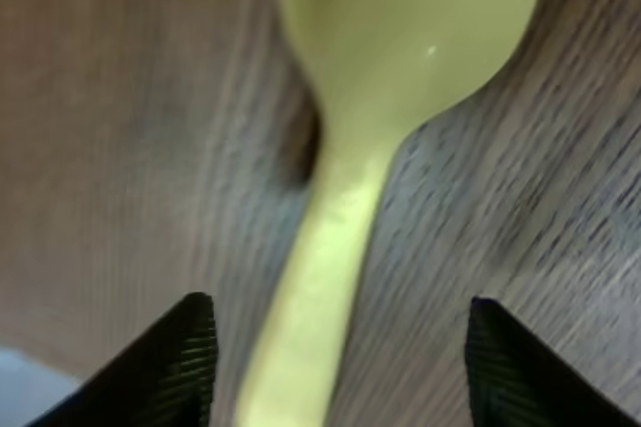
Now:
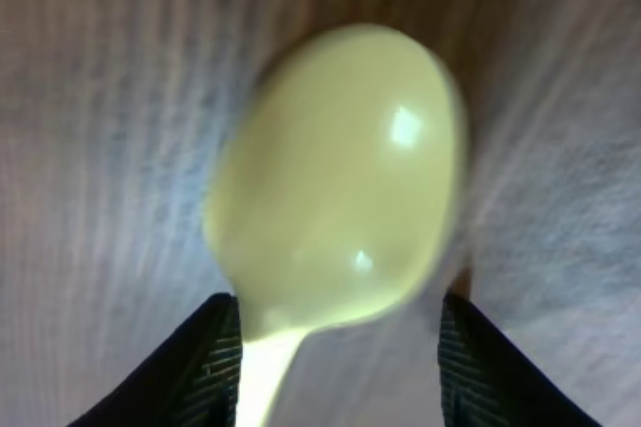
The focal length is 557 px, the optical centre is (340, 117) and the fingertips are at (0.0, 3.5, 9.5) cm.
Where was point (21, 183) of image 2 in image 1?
[180, 1]
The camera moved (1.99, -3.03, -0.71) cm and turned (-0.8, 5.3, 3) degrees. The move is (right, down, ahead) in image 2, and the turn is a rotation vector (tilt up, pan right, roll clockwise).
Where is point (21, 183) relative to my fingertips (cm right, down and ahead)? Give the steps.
In image 1: (180, 1)
Lens distortion: small
Without the rotation = (180, 1) rotated by (0.8, -5.3, -3) degrees = (116, -1)
Parallax in y = -1 - 183 = -184 px
Pixels from centre = -1 - 117 = -118 px
Depth = (focal length * move down - pixels from centre * move ahead) / parallax = (557 * (-3.03) - (-118) * (-0.71)) / (-184) = (-1687.71 - 83.78) / (-184) = -1771.49 / (-184) = 9.6 cm
Right of the camera = (x - centre x) * depth / focal length = (21 - 340) * 9.6 / 557 = -5.5 cm
Down from the camera = (y - centre y) * depth / focal length = (183 - 117) * 9.6 / 557 = 1.1 cm
Offset = (right, down, depth) - fingertips = (-5.5, 1.1, 9.6) - (0.0, 3.5, 9.5) = (-5.5, -2.4, 0.1) cm
If I closed now, would that point be between the fingertips? no
